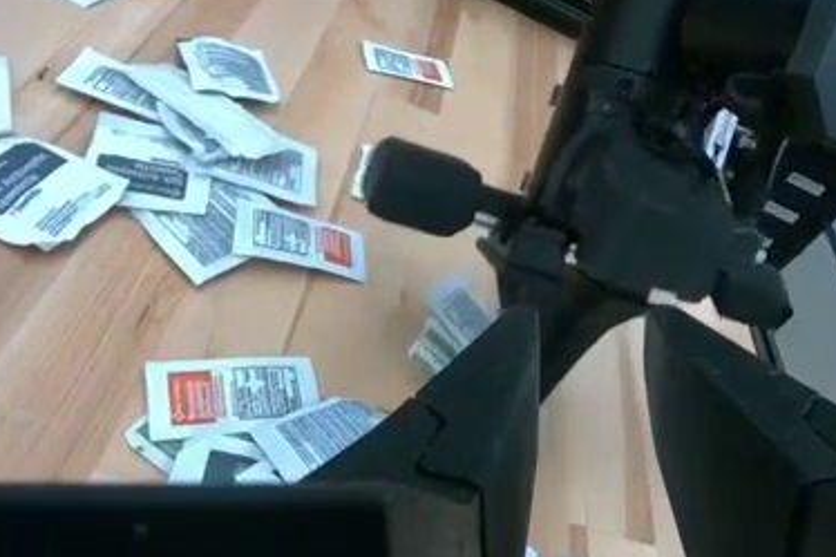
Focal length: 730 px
If a text caption were centered exactly between the dark label at pixel (1, 186) and the orange label at pixel (334, 242), on which side of the caption would the orange label at pixel (334, 242) be: left or right? Answer: Right
If the arm swaps the places of the dark label at pixel (1, 186) and the orange label at pixel (334, 242), which way does the dark label at pixel (1, 186) travel in the image, left or right? Answer: Right
